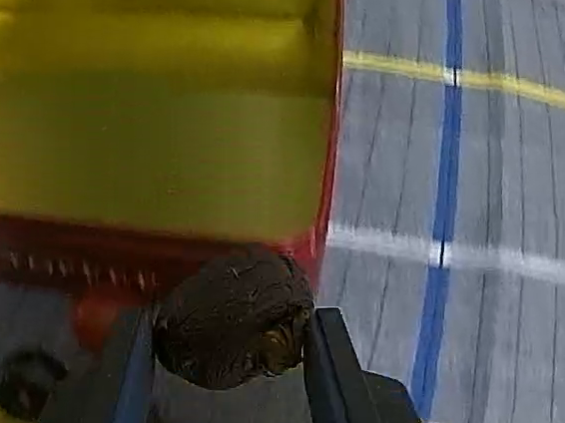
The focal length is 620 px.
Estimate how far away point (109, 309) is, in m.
0.21
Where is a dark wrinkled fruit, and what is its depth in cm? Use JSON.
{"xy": [233, 322], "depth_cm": 11.4}
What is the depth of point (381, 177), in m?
0.27
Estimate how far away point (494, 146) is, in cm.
27.2
